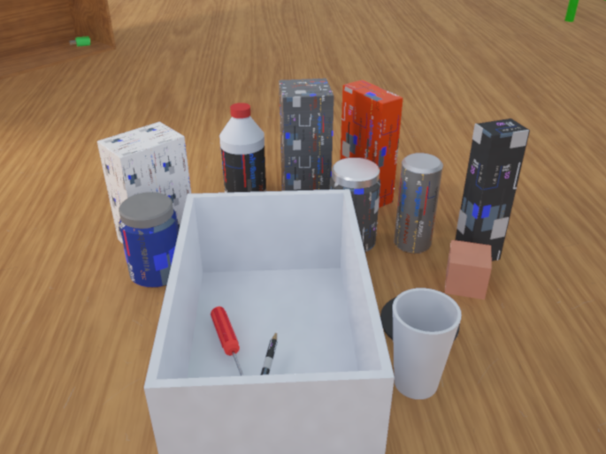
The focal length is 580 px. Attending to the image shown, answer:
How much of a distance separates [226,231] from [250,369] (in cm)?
18.6

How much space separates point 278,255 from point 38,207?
41.9 centimetres

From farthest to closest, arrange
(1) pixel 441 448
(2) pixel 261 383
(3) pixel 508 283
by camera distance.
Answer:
1. (3) pixel 508 283
2. (1) pixel 441 448
3. (2) pixel 261 383

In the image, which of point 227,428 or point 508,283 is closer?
point 227,428

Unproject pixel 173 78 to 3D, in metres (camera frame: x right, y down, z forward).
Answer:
(-0.314, -0.363, 1.396)

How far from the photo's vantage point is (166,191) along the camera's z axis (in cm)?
77.9

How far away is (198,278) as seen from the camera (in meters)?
0.727

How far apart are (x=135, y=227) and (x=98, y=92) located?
750mm

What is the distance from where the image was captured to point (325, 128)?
80.8cm

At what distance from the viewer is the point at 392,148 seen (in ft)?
2.814

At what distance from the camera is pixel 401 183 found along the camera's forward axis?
0.763 meters

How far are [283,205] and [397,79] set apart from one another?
79.2 cm

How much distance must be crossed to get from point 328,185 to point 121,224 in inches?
12.15

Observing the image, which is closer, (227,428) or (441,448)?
(227,428)

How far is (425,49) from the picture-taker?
158.0 cm

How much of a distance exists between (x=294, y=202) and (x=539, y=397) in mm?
347

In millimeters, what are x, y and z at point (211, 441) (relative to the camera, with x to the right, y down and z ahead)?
(-79, 185, 503)

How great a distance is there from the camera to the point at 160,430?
0.492m

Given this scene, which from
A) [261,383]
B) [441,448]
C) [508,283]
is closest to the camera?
[261,383]

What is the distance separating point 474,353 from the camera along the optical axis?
2.142 feet

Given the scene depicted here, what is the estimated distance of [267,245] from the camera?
750mm

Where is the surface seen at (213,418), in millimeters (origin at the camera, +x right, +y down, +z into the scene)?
(-75, 160, 486)

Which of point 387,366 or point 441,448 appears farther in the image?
point 441,448
